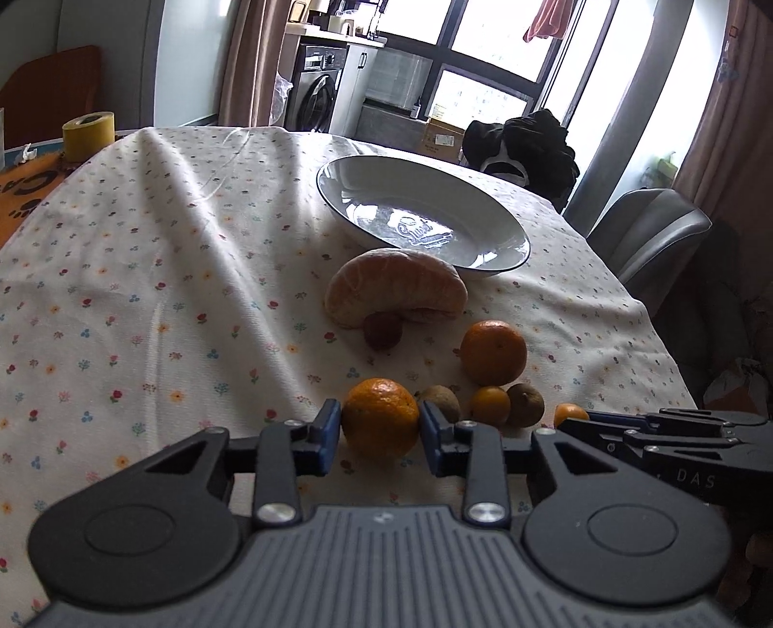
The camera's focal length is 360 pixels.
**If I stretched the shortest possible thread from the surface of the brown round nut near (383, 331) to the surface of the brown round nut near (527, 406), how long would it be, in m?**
0.075 metres

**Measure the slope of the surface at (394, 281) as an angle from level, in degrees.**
50 degrees

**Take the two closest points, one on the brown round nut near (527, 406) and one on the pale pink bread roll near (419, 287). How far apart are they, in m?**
0.059 metres

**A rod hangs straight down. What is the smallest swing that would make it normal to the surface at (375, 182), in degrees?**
33 degrees

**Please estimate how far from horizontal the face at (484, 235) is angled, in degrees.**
34 degrees

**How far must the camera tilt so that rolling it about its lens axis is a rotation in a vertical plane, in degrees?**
42 degrees

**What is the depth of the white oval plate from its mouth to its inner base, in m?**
0.033 metres

